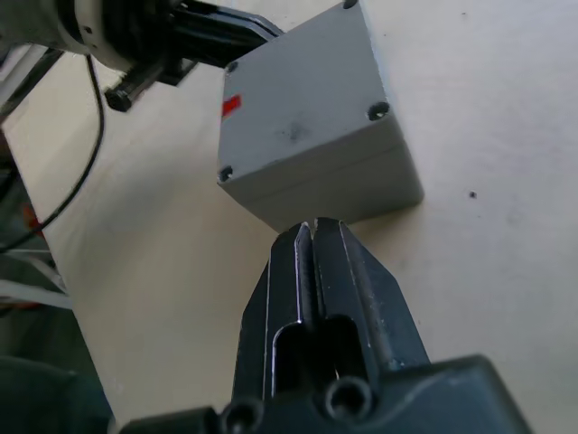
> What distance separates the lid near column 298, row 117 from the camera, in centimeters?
approx. 14.0 centimeters
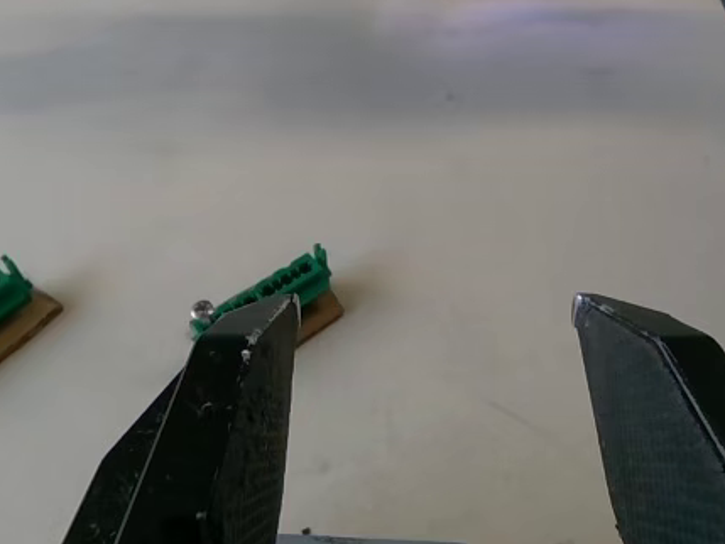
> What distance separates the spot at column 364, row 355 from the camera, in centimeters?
approx. 21.2 centimeters
